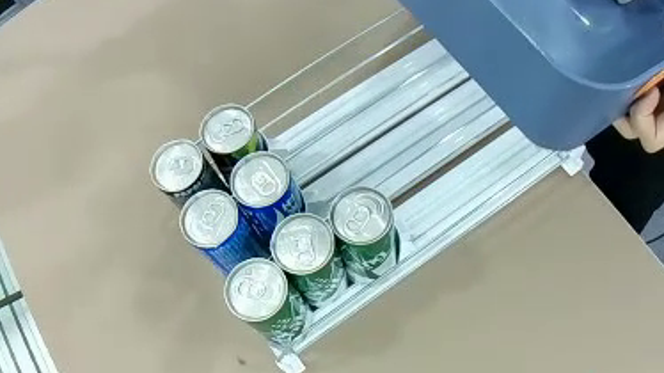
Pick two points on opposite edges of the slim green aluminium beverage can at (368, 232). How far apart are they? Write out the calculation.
Real span ~ 4.4 cm
Edges: (341, 241), (393, 224)
Span in the image = sqrt((393 - 341)**2 + (241 - 224)**2) = 55 px
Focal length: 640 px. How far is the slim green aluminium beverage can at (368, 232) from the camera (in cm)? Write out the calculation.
Depth = focal length * real span / span in the image = 640 * 4.4 / 55 = 51.2 cm
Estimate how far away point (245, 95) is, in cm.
72.9
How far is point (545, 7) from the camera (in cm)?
49.2
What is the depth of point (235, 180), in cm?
53.2
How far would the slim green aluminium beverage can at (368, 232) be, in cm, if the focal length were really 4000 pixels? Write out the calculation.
Depth = focal length * real span / span in the image = 4000 * 4.4 / 55 = 320.0 cm
